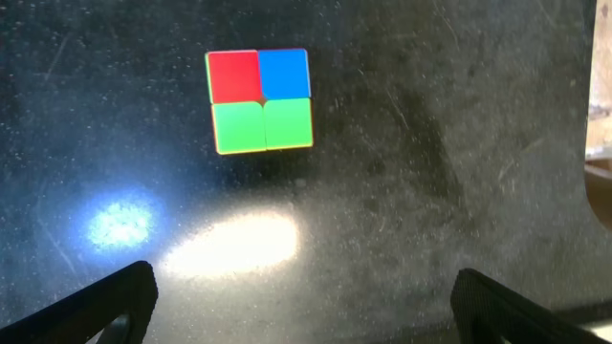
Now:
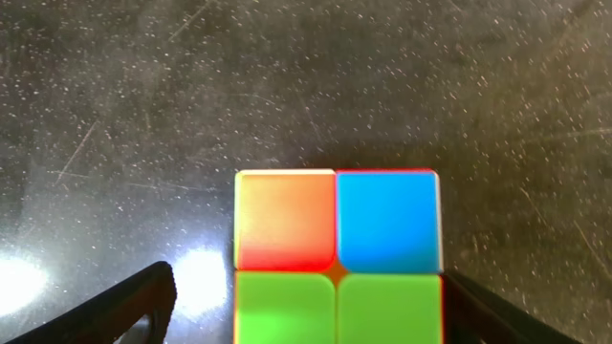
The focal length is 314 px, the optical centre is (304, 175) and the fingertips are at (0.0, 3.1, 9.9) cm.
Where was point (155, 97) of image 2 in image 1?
[116, 14]
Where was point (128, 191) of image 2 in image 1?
[108, 85]
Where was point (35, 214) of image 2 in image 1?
[32, 107]
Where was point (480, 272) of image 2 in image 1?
[339, 119]
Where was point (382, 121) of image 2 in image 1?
[280, 31]
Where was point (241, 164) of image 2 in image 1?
[191, 62]
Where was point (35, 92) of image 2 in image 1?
out of view
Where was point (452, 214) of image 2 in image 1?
[324, 86]
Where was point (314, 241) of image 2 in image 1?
[249, 86]
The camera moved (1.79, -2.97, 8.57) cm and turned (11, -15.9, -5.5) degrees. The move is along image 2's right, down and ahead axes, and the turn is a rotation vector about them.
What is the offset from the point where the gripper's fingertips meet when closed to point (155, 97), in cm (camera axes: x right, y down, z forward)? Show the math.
Match in image 1: (116, 14)
Lens distortion: small
With the camera's turn undone = (116, 14) rotated by (-11, 15.9, 5.5) degrees = (239, 86)
Shift in x = 239 - 155 = 84 px
Pixels from centre = 239 - 304 = -65 px
Depth = (focal length * move right - pixels from centre * move ahead) / shift = (314 * 1.79 - (-65) * 8.57) / 84 = (562.06 - (-557.05)) / 84 = 1119.11 / 84 = 13.3 cm
Right of the camera = (x - centre x) * depth / focal length = (155 - 304) * 13.3 / 314 = -6.3 cm
Down from the camera = (y - centre y) * depth / focal length = (97 - 175) * 13.3 / 314 = -3.3 cm
Offset = (right, down, depth) - fingertips = (-6.3, -3.3, 13.3) - (0.0, 3.1, 9.9) = (-6.3, -6.4, 3.4) cm
Between the fingers? no
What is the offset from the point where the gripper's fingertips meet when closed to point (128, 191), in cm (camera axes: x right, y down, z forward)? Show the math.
Match in image 1: (108, 85)
Lens distortion: small
With the camera's turn undone = (108, 85) rotated by (-11, 15.9, 5.5) degrees = (223, 142)
Shift in x = 223 - 128 = 95 px
Pixels from centre = 223 - 304 = -81 px
Depth = (focal length * move right - pixels from centre * move ahead) / shift = (314 * 1.79 - (-81) * 8.57) / 95 = (562.06 - (-694.17)) / 95 = 1256.23 / 95 = 13.2 cm
Right of the camera = (x - centre x) * depth / focal length = (128 - 304) * 13.2 / 314 = -7.4 cm
Down from the camera = (y - centre y) * depth / focal length = (191 - 175) * 13.2 / 314 = 0.7 cm
Offset = (right, down, depth) - fingertips = (-7.4, 0.7, 13.2) - (0.0, 3.1, 9.9) = (-7.4, -2.4, 3.3) cm
Between the fingers? no
